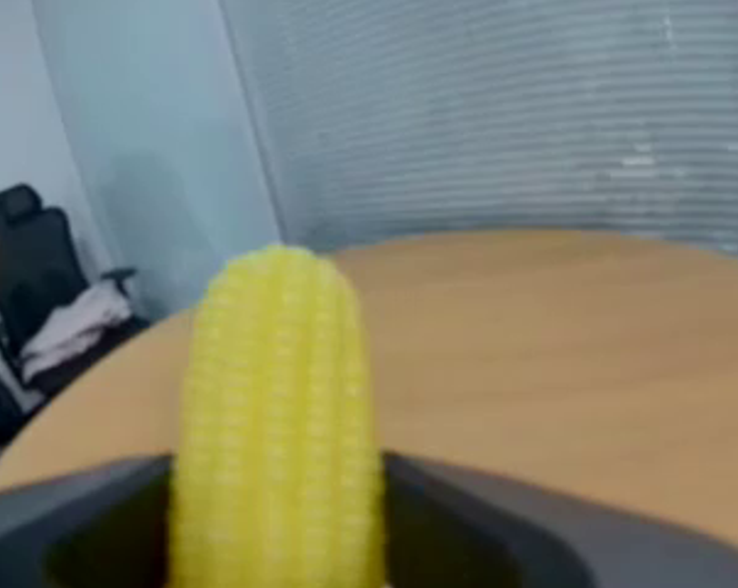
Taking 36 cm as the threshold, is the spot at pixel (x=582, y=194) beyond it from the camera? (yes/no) Yes.
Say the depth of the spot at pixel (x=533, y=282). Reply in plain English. About 49.7 cm from the camera.
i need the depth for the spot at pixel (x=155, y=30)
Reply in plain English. 82.4 cm or so.
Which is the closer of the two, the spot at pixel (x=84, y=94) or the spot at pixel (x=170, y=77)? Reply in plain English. The spot at pixel (x=170, y=77).
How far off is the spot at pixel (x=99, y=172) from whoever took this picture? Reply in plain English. 125.2 cm from the camera.
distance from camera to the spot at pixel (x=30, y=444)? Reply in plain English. The depth is 28.9 cm.
